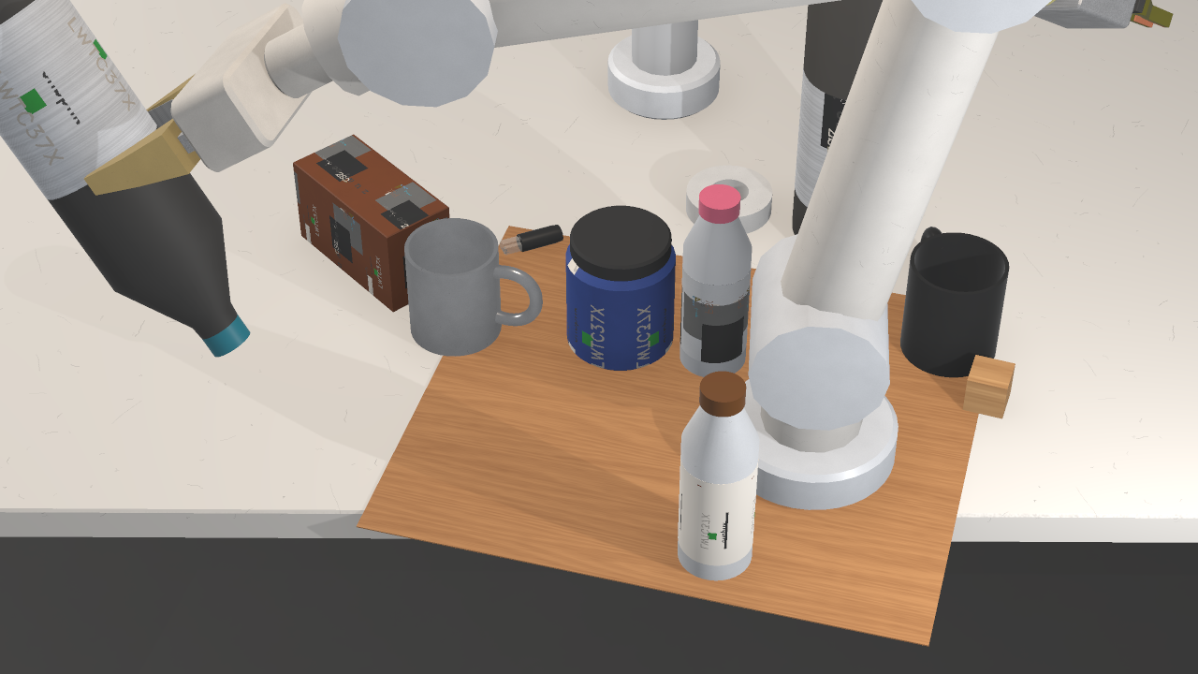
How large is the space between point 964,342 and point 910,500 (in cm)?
14.4

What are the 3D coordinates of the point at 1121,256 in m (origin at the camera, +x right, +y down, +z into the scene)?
(0.423, -0.066, 1.728)

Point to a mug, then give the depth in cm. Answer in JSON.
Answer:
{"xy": [950, 316], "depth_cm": 157.8}

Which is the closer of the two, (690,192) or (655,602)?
(690,192)

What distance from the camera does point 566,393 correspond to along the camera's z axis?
1603mm

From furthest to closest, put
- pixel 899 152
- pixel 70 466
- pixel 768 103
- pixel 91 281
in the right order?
pixel 768 103 > pixel 91 281 > pixel 70 466 > pixel 899 152

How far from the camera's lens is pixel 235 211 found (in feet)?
5.821

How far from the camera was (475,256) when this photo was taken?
165.2 cm

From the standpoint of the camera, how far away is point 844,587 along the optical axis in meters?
1.456

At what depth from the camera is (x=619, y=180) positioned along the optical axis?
1.806m

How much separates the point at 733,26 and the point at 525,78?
20.9 centimetres

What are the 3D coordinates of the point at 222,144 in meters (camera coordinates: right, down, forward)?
(-0.234, -0.120, 1.329)

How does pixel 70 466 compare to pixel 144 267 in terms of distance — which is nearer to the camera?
pixel 144 267

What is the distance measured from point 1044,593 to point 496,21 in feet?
5.254

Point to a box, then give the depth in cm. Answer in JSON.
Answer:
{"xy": [362, 214], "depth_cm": 164.7}

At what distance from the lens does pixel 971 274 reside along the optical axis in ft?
5.364

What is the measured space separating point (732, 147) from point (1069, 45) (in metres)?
0.354

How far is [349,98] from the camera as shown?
1897 millimetres

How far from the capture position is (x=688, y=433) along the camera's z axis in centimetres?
140.0
